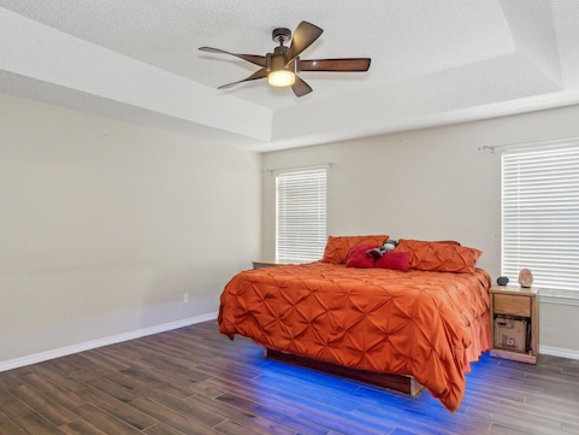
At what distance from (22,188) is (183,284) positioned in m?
2.13

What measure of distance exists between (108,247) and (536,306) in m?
4.27

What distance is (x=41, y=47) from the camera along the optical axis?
3.02 meters

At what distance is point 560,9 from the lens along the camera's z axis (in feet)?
7.33

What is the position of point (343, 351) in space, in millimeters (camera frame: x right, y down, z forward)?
(400, 993, 2915)

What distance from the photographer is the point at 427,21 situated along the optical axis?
2891 millimetres

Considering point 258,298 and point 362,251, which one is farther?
point 362,251

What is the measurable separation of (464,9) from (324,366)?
9.37 ft

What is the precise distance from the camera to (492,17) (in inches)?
112

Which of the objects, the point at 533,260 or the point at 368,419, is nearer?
the point at 368,419

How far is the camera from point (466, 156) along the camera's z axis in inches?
173

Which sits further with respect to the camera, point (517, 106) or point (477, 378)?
point (517, 106)

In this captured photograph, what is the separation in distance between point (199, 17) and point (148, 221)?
257cm

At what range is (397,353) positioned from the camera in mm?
2684

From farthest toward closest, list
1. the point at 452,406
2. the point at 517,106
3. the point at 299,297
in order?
1. the point at 517,106
2. the point at 299,297
3. the point at 452,406

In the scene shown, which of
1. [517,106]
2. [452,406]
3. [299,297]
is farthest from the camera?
[517,106]

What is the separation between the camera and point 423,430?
7.88 ft

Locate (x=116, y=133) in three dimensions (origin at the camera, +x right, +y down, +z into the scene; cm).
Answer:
(-193, -93, 432)

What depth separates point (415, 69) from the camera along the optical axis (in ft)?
12.4

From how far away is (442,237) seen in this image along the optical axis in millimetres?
4529

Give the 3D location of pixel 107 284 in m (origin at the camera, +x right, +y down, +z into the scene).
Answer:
(-1.98, 0.73, 4.23)

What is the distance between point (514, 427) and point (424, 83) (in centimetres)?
307

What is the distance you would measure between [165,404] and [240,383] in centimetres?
61
